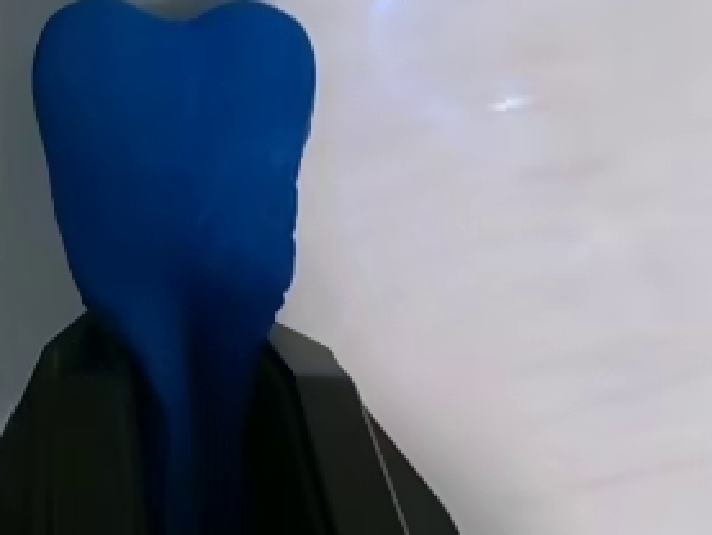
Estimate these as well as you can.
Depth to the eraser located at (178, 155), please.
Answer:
Approximately 11.7cm
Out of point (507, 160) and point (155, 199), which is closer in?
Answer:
Point (155, 199)
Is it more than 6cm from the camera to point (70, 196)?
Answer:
Yes
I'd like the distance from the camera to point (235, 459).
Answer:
Approximately 11.6cm
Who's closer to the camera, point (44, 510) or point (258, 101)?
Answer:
Point (44, 510)
